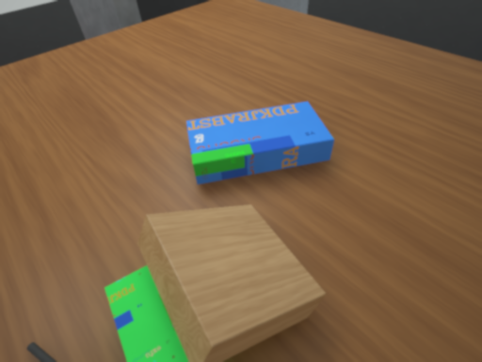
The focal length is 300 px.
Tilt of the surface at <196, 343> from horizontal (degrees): 61
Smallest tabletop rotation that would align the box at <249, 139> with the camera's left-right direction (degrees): 12
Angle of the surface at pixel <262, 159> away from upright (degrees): 0
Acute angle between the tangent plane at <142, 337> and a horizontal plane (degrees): 0
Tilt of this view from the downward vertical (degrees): 44
